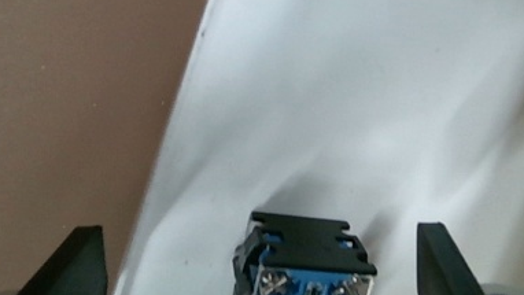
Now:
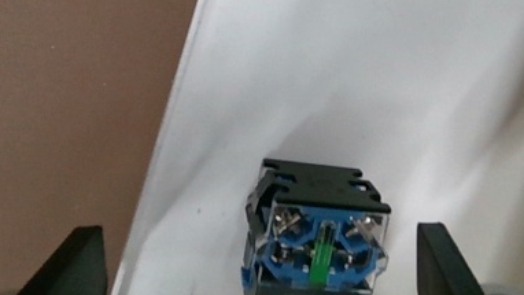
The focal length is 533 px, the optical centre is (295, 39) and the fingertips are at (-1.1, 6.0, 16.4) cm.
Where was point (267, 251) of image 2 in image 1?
out of view
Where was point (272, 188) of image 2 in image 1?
[259, 247]
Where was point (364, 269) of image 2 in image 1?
out of view
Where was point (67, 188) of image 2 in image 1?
[55, 208]
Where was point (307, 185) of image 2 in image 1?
[295, 244]
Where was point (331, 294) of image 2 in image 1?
out of view
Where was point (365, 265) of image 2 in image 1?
out of view
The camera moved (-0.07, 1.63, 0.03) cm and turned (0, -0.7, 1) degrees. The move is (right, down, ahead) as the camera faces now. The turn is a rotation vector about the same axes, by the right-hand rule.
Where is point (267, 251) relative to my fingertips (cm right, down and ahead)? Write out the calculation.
In image 1: out of view, so can't triangulate
Depth by eye ≈ 13.9 cm
Right of the camera = (x - centre x) × depth / focal length = (267 - 295) × 13.9 / 533 = -0.7 cm
Down from the camera = (y - centre y) × depth / focal length = (251 - 39) × 13.9 / 533 = 5.5 cm
Offset = (right, down, depth) - fingertips = (-0.7, 5.5, 13.9) - (-1.1, 6.0, 16.4) = (0.4, -0.5, -2.5) cm
Between the fingers? yes
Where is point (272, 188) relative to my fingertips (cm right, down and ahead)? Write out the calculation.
In image 1: (259, 247)
Lens distortion: small
Without the rotation = (259, 247) rotated by (0, 0.7, -1) degrees = (269, 247)
Parallax in y = 247 - 188 = 59 px
Pixels from centre = 247 - 39 = 208 px
Depth = (focal length × move down - pixels from centre × move ahead) / parallax = (533 × 1.63 - 208 × 0.03) / 59 = (868.79 - 6.24) / 59 = 862.55 / 59 = 14.6 cm
Right of the camera = (x - centre x) × depth / focal length = (272 - 295) × 14.6 / 533 = -0.6 cm
Down from the camera = (y - centre y) × depth / focal length = (188 - 39) × 14.6 / 533 = 4.1 cm
Offset = (right, down, depth) - fingertips = (-0.6, 4.1, 14.6) - (-1.1, 6.0, 16.4) = (0.5, -1.9, -1.8) cm
Between the fingers? no
